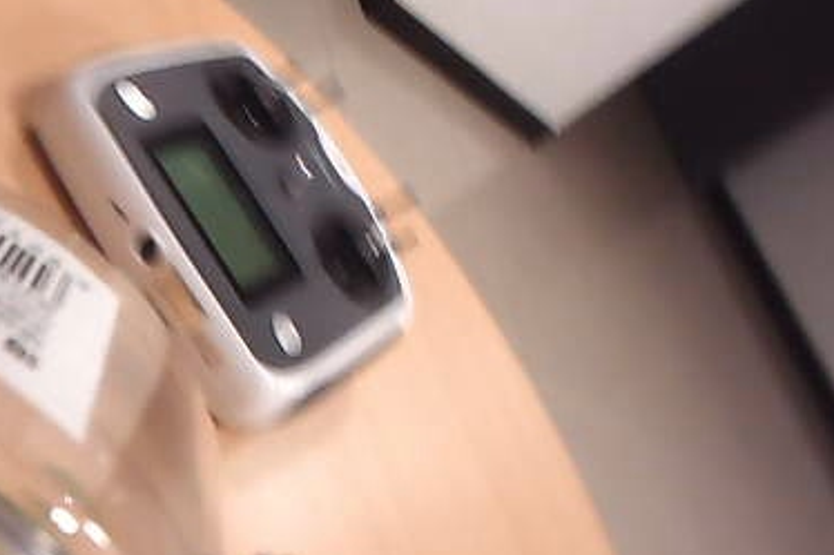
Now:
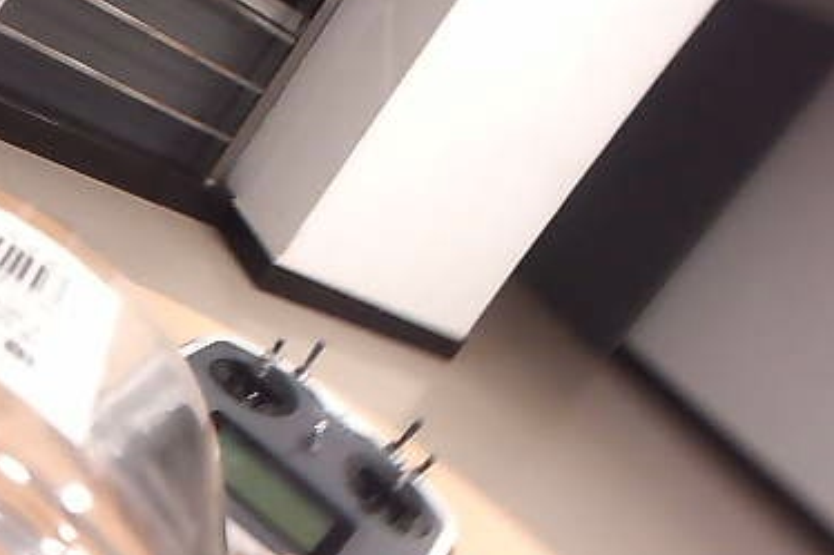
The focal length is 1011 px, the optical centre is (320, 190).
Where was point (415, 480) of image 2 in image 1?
[389, 254]
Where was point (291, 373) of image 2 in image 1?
[300, 108]
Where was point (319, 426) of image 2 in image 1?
[307, 171]
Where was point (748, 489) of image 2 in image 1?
[783, 345]
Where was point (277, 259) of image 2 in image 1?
out of view
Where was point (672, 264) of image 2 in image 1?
[798, 112]
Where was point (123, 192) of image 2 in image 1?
out of view
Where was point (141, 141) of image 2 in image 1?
out of view
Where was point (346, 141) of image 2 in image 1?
out of view
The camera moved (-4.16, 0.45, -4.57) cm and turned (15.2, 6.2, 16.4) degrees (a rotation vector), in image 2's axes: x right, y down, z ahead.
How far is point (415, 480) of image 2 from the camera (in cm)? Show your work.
Same point in image 1: (389, 254)
Lens distortion: small
Corrected for the turn = (389, 254) rotated by (-15.2, -6.2, -16.4) degrees = (337, 523)
Shift in x = 337 - 415 = -78 px
Pixels from centre = 337 - 320 = 17 px
Depth = (focal length * move right - pixels from centre * move ahead) / shift = (1011 * (-4.16) - 17 * (-4.57)) / (-78) = (-4205.76 - (-77.69)) / (-78) = -4128.07 / (-78) = 52.9 cm
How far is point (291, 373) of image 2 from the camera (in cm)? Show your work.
Same point in image 1: (300, 108)
Lens distortion: small
Corrected for the turn = (300, 108) rotated by (-15.2, -6.2, -16.4) degrees = (206, 401)
Shift in x = 206 - 291 = -85 px
Pixels from centre = 206 - 320 = -114 px
Depth = (focal length * move right - pixels from centre * move ahead) / shift = (1011 * (-4.16) - (-114) * (-4.57)) / (-85) = (-4205.76 - 520.98) / (-85) = -4726.74 / (-85) = 55.6 cm
